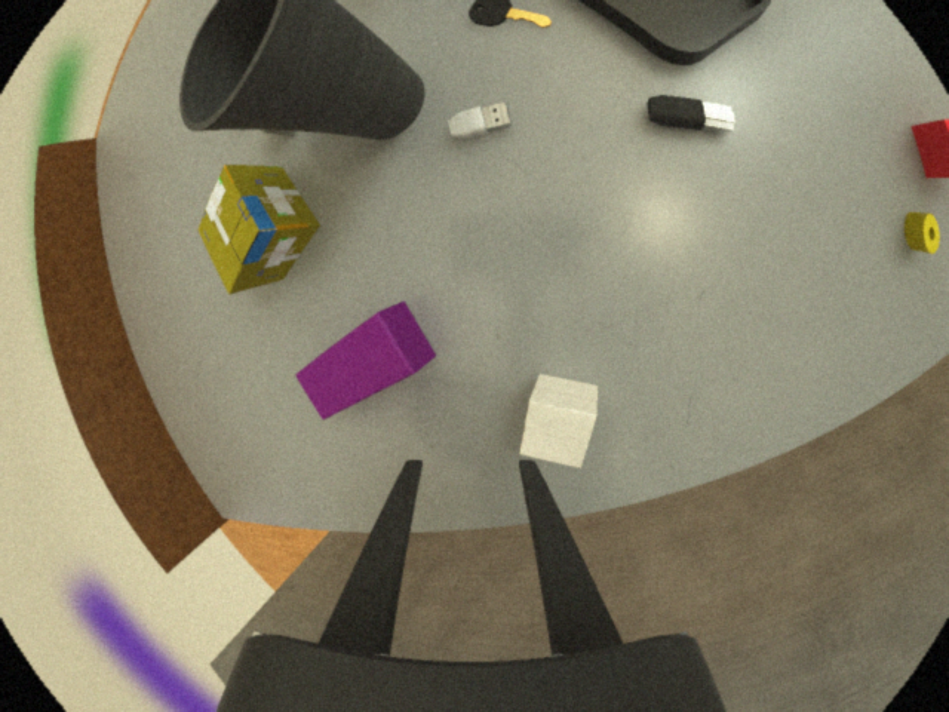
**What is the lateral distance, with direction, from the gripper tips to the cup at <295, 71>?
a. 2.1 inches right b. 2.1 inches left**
b

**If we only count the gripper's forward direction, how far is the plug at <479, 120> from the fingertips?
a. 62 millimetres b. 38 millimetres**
b

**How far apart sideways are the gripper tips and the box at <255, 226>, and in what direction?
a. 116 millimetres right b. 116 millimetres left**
b

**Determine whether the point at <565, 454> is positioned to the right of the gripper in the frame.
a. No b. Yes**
b

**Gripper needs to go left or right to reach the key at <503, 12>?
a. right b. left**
a

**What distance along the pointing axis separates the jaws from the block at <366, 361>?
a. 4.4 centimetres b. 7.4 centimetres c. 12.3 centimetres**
a

